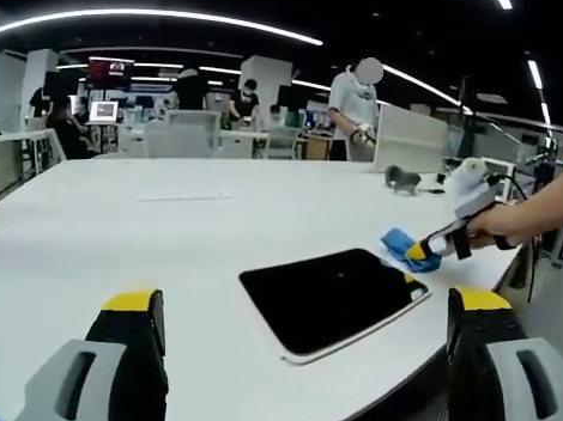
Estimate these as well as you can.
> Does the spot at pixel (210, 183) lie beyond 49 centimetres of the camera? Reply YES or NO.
YES
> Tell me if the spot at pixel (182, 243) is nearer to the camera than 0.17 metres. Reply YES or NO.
NO
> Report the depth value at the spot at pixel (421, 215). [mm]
660 millimetres
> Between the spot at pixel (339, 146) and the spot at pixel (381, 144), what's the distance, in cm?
57.5 centimetres
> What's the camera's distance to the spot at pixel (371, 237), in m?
0.497 metres
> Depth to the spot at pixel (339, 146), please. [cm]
178.6 centimetres
